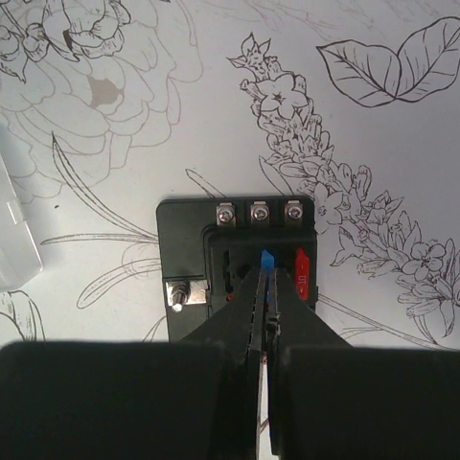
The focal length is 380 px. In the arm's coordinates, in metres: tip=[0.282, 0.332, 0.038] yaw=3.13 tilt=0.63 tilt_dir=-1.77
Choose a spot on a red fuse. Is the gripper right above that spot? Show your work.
Red fuse: pixel (303, 265)
Going straight down, the gripper lands at: (250, 253)
Offset right in the image ≈ 0.020 m
Offset up in the image ≈ 0.001 m
Image right, in the arm's axes = (cos(yaw), sin(yaw)) = (cos(3.13), sin(3.13)) = (-1.000, 0.012)
Image up, in the arm's axes = (-sin(yaw), cos(yaw)) = (-0.012, -1.000)
Move = offset right × image right + offset up × image up = 0.020 × (-1.000, 0.012) + 0.001 × (-0.012, -1.000) = (-0.020, -0.001) m
Goal = tip + move = (0.282, 0.332) + (-0.020, -0.001) = (0.262, 0.331) m
Length of the move = √((-0.020)² + (-0.001)²) = 0.02002 m
Lined up (within 0.02 m)? 0.02002 ≥ 0.02, so no
